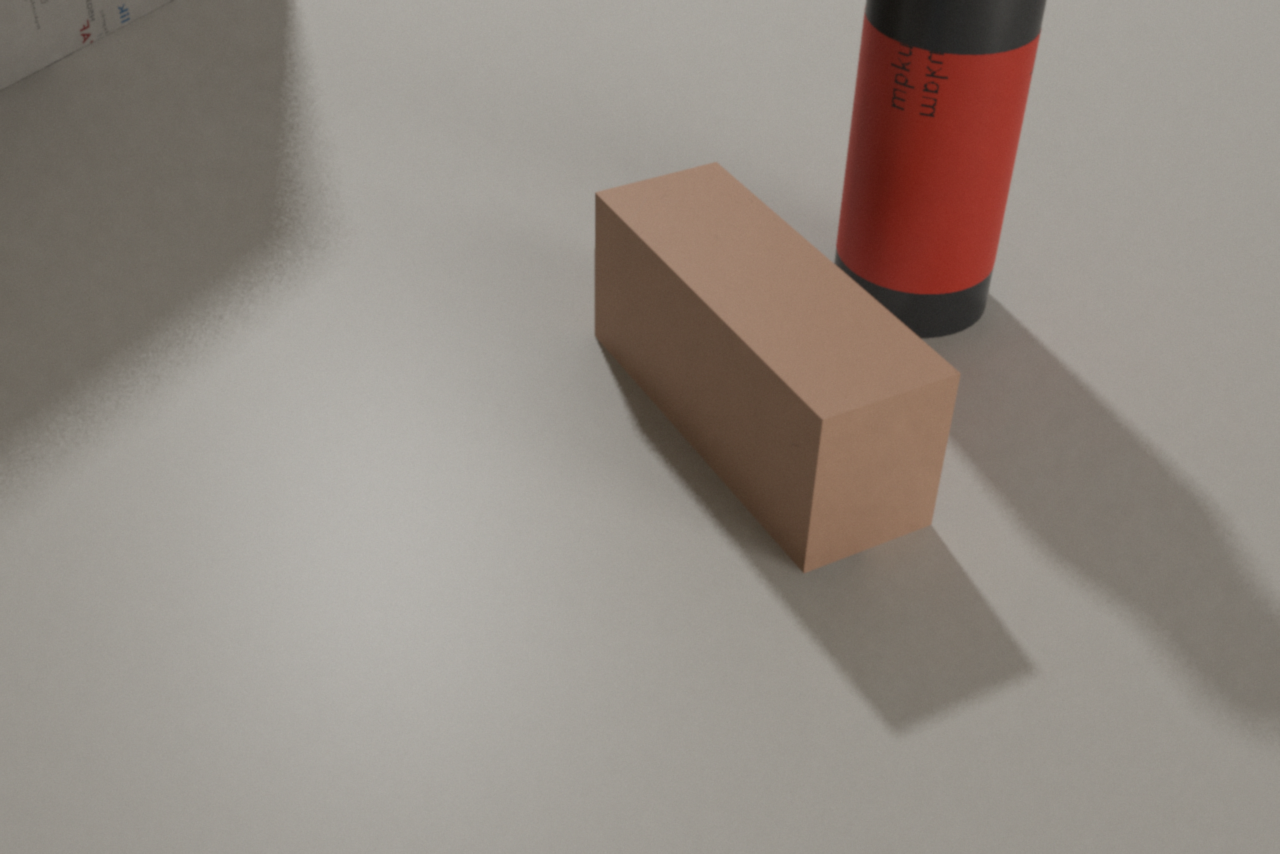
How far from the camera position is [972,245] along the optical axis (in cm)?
41.3

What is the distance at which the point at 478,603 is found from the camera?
344mm

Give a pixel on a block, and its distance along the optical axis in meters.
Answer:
(772, 363), 0.341 meters

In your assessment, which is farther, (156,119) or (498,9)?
(498,9)

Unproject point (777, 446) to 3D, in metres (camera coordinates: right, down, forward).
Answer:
(0.031, 0.004, 0.348)

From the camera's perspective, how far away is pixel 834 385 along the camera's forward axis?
0.335m

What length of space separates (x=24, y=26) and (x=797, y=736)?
0.387 metres

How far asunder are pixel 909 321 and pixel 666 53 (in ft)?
0.629

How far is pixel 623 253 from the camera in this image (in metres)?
0.393

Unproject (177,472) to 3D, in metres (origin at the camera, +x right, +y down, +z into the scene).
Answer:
(-0.114, 0.011, 0.377)

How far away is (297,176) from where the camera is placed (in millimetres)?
491

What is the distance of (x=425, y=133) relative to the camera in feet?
1.693

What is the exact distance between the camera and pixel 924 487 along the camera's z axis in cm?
35.8

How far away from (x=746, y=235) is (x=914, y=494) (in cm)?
7.8

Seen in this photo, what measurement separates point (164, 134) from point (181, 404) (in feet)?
0.496

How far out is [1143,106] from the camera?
0.544 m

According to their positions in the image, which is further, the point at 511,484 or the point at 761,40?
the point at 761,40

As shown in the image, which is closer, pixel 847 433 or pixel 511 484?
pixel 847 433
